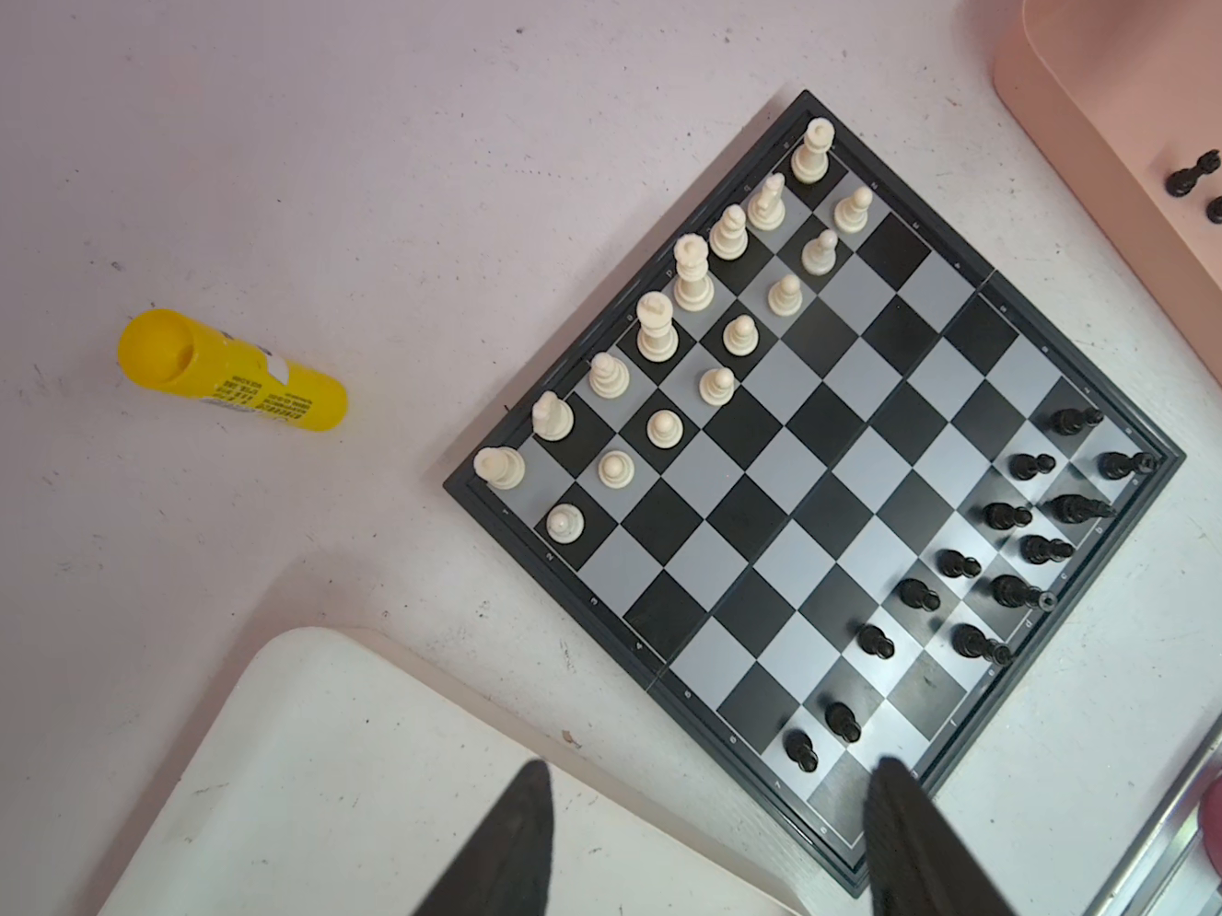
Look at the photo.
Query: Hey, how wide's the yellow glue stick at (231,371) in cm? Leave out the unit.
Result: 2.3
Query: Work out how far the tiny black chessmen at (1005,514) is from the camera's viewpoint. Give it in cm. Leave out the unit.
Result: 28.3
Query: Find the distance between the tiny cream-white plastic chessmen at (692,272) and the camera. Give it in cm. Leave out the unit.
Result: 26.1
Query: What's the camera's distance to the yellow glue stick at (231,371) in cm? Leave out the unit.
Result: 21.7
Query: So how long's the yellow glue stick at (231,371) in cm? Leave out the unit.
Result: 9.0
